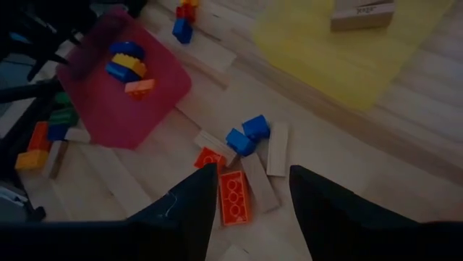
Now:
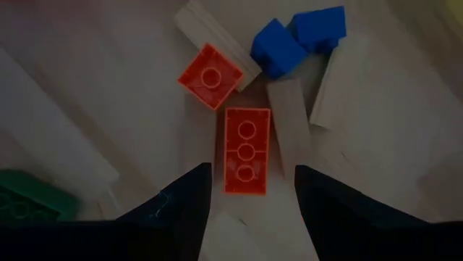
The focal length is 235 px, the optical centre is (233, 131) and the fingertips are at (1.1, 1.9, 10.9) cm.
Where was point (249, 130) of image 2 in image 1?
[233, 184]
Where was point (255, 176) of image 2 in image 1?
[240, 211]
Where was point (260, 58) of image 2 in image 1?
[232, 147]
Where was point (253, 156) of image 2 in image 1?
[237, 199]
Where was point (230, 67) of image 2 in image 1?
[215, 153]
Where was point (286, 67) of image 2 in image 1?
[242, 148]
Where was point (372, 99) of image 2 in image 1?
[305, 154]
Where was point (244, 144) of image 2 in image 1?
[231, 193]
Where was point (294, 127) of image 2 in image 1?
[258, 179]
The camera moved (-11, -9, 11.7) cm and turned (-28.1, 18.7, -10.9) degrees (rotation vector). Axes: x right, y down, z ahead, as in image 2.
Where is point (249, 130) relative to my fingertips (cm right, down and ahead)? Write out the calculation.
In image 1: (233, 184)
Lens distortion: small
With the camera's turn undone = (233, 184) rotated by (28.1, -18.7, 10.9) degrees = (152, 57)
Disparity in x = 152 - 249 = -97 px
Pixels from centre = 152 - 233 = -81 px
Depth = (focal length · move right - pixels from centre · move ahead) / disparity = (235 · (-11) - (-81) · 11.7) / (-97) = (-2585 - (-947.7)) / (-97) = -1637.3 / (-97) = 16.9 cm
Right of the camera = (x - centre x) · depth / focal length = (249 - 233) · 16.9 / 235 = 1.2 cm
Down from the camera = (y - centre y) · depth / focal length = (130 - 131) · 16.9 / 235 = -0.1 cm
From the fingertips = (right, down, depth) - fingertips = (1.2, -0.1, 16.9) - (1.1, 1.9, 10.9) = (0.1, -2.0, 6.0) cm
Between the fingers? no
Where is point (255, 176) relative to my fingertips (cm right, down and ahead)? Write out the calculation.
In image 1: (240, 211)
Lens distortion: small
With the camera's turn undone = (240, 211) rotated by (28.1, -18.7, 10.9) degrees = (157, 85)
Disparity in x = 157 - 255 = -98 px
Pixels from centre = 157 - 233 = -76 px
Depth = (focal length · move right - pixels from centre · move ahead) / disparity = (235 · (-11) - (-76) · 11.7) / (-98) = (-2585 - (-889.2)) / (-98) = -1695.8 / (-98) = 17.3 cm
Right of the camera = (x - centre x) · depth / focal length = (255 - 233) · 17.3 / 235 = 1.6 cm
Down from the camera = (y - centre y) · depth / focal length = (176 - 131) · 17.3 / 235 = 3.3 cm
From the fingertips = (right, down, depth) - fingertips = (1.6, 3.3, 17.3) - (1.1, 1.9, 10.9) = (0.5, 1.4, 6.4) cm
Between the fingers? no
